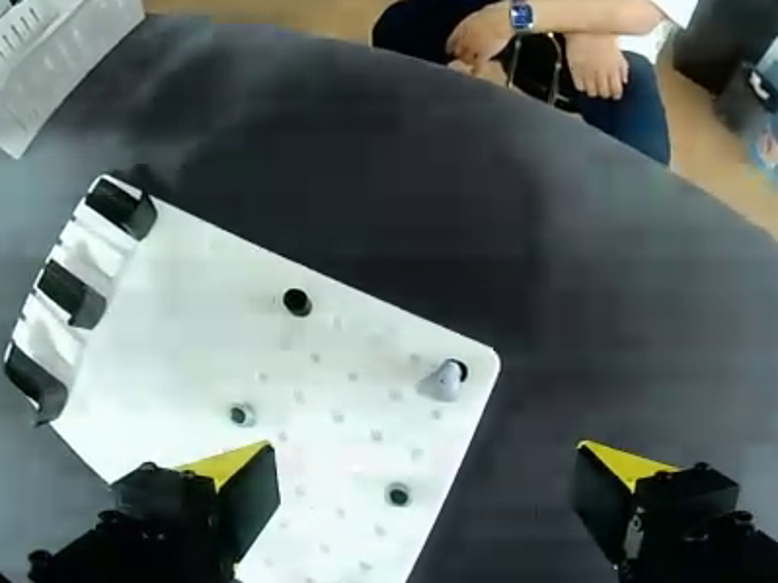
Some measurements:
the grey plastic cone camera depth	17.9 centimeters.
